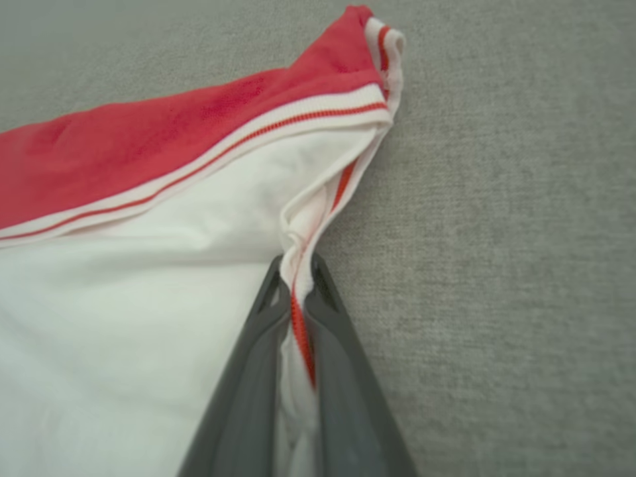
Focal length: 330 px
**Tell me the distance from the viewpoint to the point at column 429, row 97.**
From the viewpoint of this photo, the point at column 429, row 97 is 4.9 inches away.

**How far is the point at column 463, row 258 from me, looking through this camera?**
The estimated depth of the point at column 463, row 258 from the camera is 3.6 inches.

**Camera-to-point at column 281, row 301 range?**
The estimated depth of the point at column 281, row 301 from the camera is 3.1 inches.

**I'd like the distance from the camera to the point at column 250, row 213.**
Relative to the camera, the point at column 250, row 213 sits at a depth of 3.7 inches.

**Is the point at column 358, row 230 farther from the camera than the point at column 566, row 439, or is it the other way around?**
Given the point at column 358, row 230 and the point at column 566, row 439, the farther one from the lens is the point at column 358, row 230.

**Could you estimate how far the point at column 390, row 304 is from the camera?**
In this image, the depth of the point at column 390, row 304 is roughly 3.5 inches.

